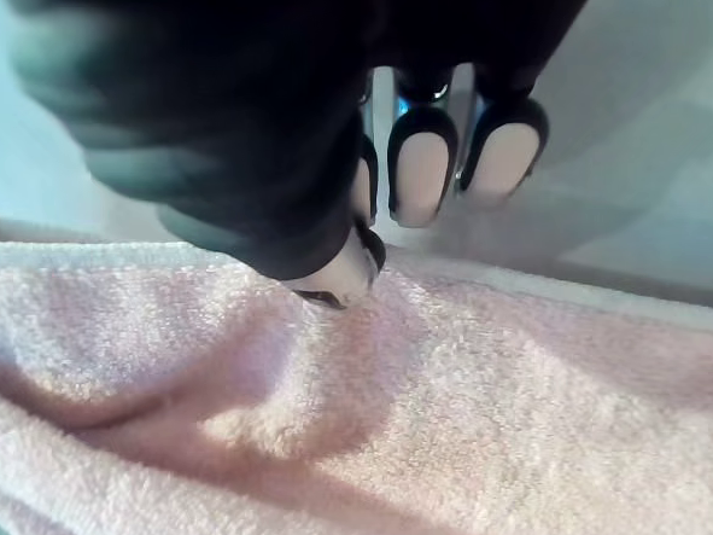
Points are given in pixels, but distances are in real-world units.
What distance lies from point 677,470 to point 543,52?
136 mm

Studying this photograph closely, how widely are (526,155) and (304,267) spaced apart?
6.5 cm

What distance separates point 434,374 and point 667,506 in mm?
87

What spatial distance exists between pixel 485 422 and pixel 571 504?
0.132 feet

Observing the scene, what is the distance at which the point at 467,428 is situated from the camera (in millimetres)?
124

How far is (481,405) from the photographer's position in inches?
4.87

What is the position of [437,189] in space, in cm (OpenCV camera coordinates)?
(2.3, -2.2, 10.4)

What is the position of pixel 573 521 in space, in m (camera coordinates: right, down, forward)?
(0.074, 0.086, 0.124)

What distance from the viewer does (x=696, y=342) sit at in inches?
4.70

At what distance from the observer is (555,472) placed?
0.122 meters

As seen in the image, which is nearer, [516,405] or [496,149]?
[496,149]

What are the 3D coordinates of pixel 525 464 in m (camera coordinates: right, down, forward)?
(0.056, 0.066, 0.123)

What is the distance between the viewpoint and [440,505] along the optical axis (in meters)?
0.123

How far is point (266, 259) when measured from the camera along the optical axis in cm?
7.6

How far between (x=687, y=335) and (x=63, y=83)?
166mm

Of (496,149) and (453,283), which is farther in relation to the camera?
(453,283)

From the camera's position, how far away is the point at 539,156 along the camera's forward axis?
0.354ft

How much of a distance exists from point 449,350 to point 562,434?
46 millimetres

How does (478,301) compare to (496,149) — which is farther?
(478,301)

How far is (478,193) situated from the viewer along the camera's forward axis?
10.7 cm

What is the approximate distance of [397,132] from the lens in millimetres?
92
